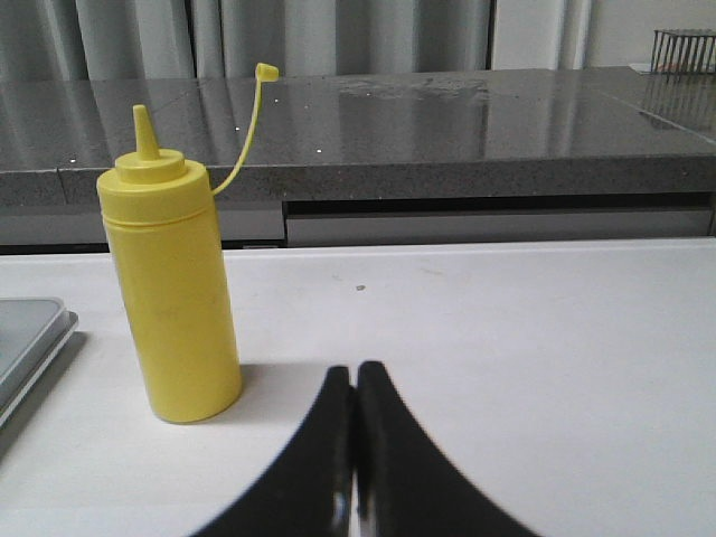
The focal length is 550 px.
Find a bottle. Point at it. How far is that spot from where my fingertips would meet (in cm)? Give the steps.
Where the fingertips would meet: pixel (368, 406), depth ≈ 11.7 cm
Bottle: pixel (160, 218), depth ≈ 30.4 cm
Ahead = object depth − fingertip depth = 30.4 − 11.7 = 18.7 cm
Right of the fingertips ≈ -11.0 cm
Down from the fingertips ≈ -5.2 cm
Straight-line distance = √(ahead² + right² + down²) = √(18.7² + (-11.0)² + (-5.2)²) = 22.3 cm
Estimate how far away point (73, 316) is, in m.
0.456
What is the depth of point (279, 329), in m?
0.468
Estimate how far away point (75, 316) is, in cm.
45.7
